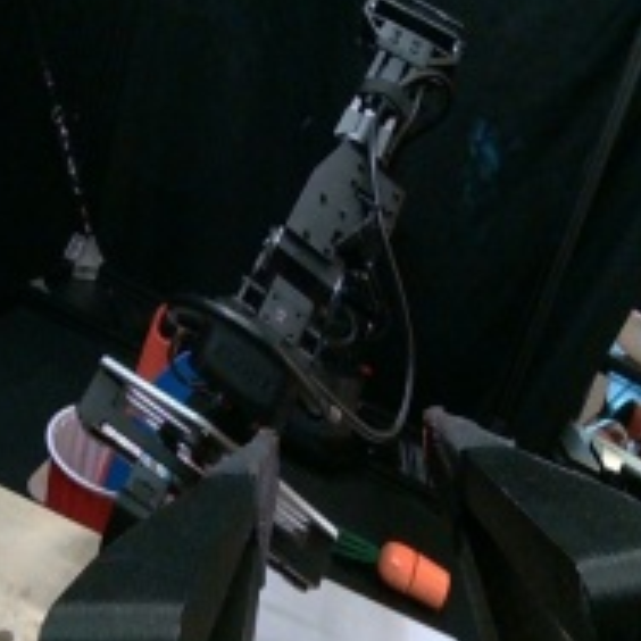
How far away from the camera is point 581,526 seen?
0.08 m

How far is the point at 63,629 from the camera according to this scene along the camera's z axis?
71 millimetres

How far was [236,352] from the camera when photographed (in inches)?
10.73

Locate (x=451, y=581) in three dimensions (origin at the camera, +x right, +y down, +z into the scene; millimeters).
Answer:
(139, 207, 547)

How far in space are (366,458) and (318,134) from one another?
1.208 ft

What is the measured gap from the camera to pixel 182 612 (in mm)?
72

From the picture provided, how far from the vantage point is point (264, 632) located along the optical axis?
1.314 feet

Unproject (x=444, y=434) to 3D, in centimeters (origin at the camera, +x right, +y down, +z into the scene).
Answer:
(3.0, 2.1, 12.7)

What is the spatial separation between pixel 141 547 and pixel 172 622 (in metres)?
0.02

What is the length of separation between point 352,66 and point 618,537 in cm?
76.7

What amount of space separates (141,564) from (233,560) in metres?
0.02

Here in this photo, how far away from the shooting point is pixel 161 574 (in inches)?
3.16

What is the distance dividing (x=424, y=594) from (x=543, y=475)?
431mm

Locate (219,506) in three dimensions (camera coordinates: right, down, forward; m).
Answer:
(-0.019, 0.026, 0.100)

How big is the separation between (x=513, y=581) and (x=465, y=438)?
0.03m

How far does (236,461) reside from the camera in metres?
0.12

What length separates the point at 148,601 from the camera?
7.4 centimetres

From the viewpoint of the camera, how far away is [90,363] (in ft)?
2.12
